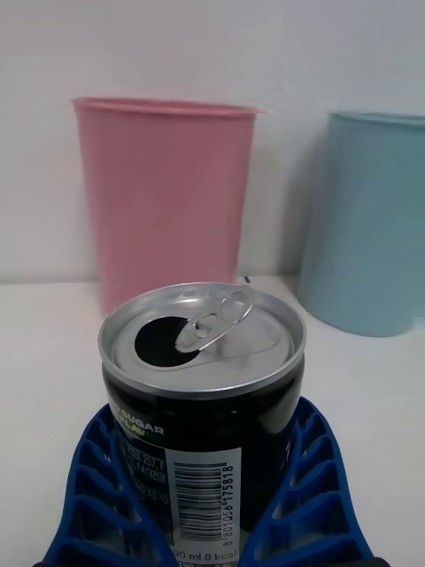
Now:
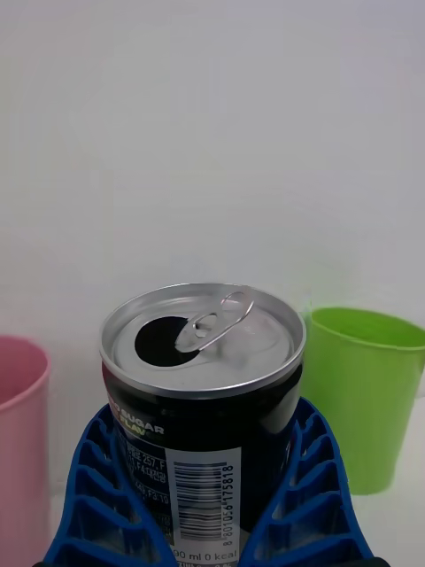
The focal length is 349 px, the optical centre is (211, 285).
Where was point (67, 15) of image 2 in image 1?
out of view
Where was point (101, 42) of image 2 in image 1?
out of view
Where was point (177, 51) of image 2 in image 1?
out of view
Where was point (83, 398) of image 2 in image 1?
[254, 190]
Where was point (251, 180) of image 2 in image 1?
out of view
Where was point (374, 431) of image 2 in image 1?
out of view
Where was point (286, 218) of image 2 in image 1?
out of view
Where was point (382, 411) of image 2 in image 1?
out of view
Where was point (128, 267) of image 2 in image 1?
[316, 44]
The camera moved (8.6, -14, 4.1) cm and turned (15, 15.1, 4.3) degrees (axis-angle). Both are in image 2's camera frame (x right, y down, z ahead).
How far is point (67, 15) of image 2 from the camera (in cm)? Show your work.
Same point in image 1: out of view, so can't triangulate
Depth by eye ≈ 34.3 cm
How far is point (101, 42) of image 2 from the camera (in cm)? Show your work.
Same point in image 1: out of view, so can't triangulate
Depth by eye ≈ 35.7 cm
